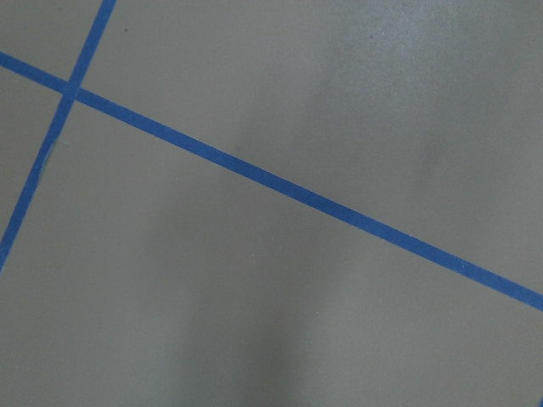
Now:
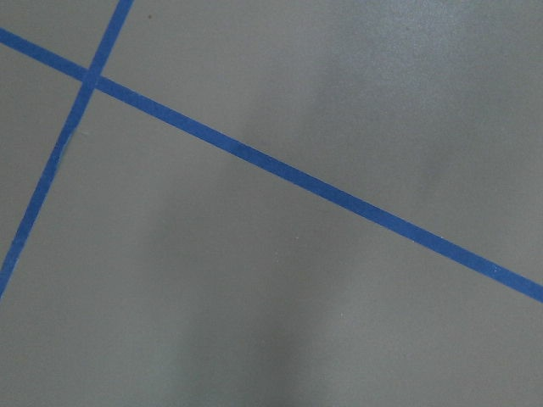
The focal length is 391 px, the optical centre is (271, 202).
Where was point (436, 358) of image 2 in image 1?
[410, 353]
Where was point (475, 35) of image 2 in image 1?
[439, 43]
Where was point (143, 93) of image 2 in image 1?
[122, 104]
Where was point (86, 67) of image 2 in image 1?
[66, 79]
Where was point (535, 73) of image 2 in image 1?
[496, 79]
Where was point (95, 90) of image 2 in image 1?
[75, 101]
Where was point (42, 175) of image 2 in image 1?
[25, 186]
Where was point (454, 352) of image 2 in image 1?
[427, 347]
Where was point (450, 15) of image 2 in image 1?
[415, 25]
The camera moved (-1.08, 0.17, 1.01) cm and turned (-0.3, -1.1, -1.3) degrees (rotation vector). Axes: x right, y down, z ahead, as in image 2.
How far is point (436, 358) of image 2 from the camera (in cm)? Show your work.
In image 1: (410, 353)
Lens distortion: small
With the camera's turn undone = (410, 353) rotated by (0.3, 1.1, 1.3) degrees = (415, 355)
Disparity in x = 415 - 436 = -21 px
Pixels from centre = 415 - 271 = 144 px
Depth = (focal length * move right - pixels from centre * move ahead) / disparity = (391 * (-1.08) - 144 * 1.01) / (-21) = (-422.28 - 145.44) / (-21) = -567.72 / (-21) = 27.0 cm
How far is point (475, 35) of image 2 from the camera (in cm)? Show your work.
In image 1: (439, 43)
Lens distortion: small
With the camera's turn undone = (439, 43) rotated by (0.3, 1.1, 1.3) degrees = (452, 43)
Disparity in x = 452 - 475 = -23 px
Pixels from centre = 452 - 271 = 181 px
Depth = (focal length * move right - pixels from centre * move ahead) / disparity = (391 * (-1.08) - 181 * 1.01) / (-23) = (-422.28 - 182.81) / (-23) = -605.09 / (-23) = 26.3 cm
